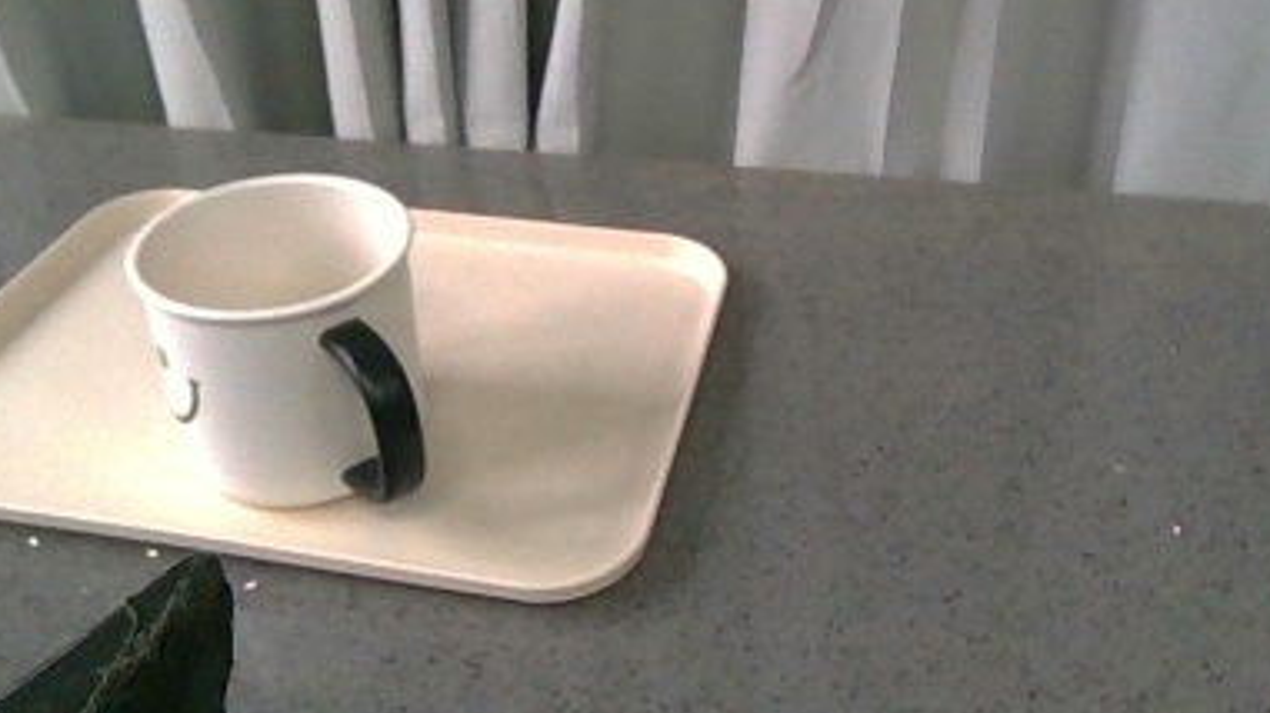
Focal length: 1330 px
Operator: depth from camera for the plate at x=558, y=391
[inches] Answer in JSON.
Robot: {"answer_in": 20.7}
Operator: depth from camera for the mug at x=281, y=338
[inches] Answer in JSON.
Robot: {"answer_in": 16.6}
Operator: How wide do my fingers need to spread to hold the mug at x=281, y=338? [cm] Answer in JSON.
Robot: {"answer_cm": 8.4}
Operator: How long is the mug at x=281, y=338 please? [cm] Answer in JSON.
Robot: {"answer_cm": 12.2}
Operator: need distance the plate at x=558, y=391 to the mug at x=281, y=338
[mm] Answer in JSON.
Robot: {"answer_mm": 133}
